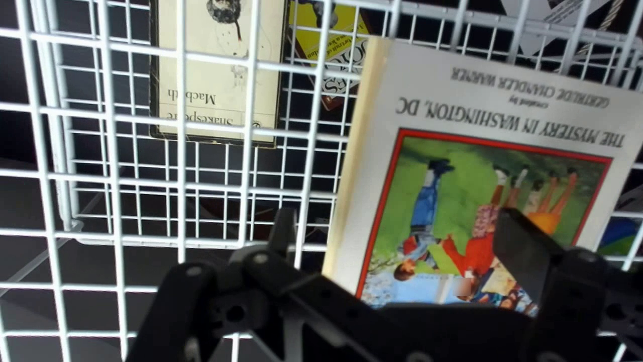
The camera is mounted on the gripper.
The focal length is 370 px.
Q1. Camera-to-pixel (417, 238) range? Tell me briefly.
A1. Roughly 164 mm.

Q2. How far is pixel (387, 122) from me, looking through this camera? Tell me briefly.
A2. Roughly 140 mm from the viewpoint.

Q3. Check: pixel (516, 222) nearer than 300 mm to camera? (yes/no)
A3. yes

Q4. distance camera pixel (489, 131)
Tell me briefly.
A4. 153 mm.

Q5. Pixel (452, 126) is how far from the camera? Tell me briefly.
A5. That's 148 mm.

